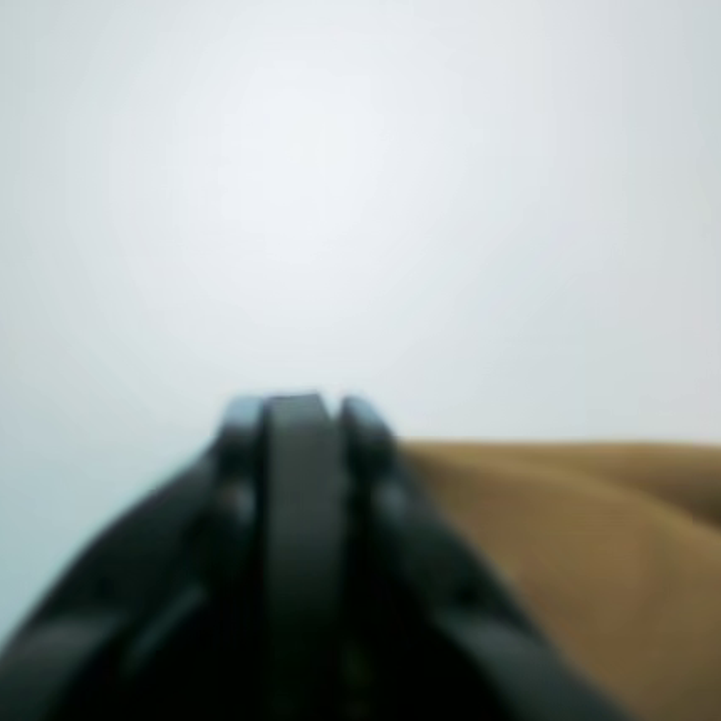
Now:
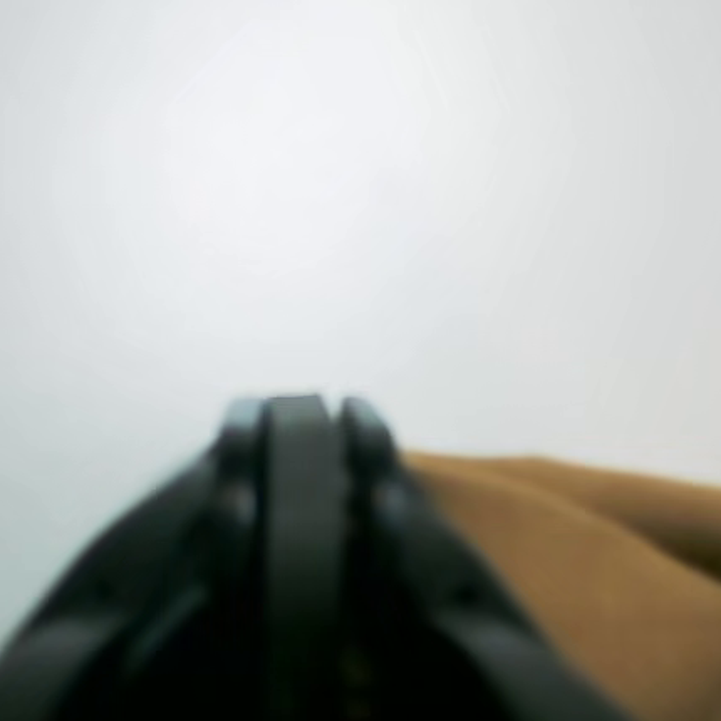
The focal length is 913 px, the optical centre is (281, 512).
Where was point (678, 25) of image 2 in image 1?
out of view
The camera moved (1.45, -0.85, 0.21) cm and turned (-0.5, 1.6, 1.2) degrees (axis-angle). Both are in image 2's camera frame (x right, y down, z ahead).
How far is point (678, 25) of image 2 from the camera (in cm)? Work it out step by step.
Same point in image 1: out of view, so can't triangulate
Depth by eye: about 13.4 cm
